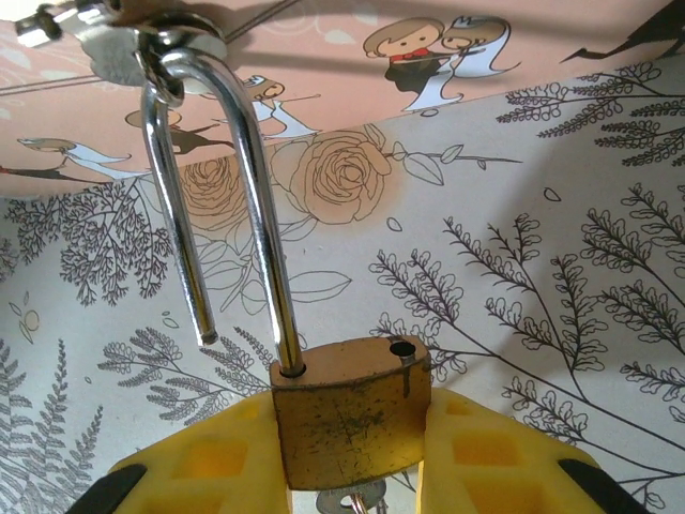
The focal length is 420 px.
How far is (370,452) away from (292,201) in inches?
2.68

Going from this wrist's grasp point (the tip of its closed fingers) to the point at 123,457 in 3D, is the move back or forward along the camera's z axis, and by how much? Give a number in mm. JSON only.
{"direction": "back", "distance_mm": 28}

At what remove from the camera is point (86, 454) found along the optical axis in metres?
0.138

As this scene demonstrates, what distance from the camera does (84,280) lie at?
0.142 metres

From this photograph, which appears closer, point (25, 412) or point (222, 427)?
point (222, 427)

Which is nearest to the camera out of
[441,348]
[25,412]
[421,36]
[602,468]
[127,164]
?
[602,468]

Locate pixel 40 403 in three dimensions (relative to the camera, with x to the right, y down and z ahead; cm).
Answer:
(-10.8, 5.2, 14.6)

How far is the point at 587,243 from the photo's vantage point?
94 millimetres

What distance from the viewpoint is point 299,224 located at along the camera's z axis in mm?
117

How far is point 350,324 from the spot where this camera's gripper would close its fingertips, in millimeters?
25

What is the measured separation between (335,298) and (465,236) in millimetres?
37

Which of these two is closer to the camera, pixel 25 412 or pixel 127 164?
pixel 127 164

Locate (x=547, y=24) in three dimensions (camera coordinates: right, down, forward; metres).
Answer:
(0.039, -0.045, 0.080)

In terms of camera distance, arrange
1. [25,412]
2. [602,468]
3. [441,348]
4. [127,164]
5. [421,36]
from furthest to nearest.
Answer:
[25,412]
[127,164]
[441,348]
[421,36]
[602,468]

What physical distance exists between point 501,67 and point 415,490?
10.2 cm

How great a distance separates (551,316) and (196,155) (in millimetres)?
105

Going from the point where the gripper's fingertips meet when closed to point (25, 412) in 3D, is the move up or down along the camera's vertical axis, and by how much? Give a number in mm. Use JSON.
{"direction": "down", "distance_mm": 20}

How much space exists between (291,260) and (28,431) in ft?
0.390

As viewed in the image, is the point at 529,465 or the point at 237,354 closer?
the point at 529,465

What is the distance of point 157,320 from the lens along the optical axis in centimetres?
13.1

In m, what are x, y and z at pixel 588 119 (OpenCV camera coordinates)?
(0.056, -0.032, 0.095)

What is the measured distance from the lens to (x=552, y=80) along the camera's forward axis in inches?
3.82

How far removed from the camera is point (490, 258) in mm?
101

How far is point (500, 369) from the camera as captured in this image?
9.9 cm

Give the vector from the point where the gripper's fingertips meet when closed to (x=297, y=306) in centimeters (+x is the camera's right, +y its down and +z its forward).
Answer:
(-1.5, -2.2, 2.3)

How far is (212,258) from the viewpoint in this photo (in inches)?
4.95

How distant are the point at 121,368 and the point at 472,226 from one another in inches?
4.63
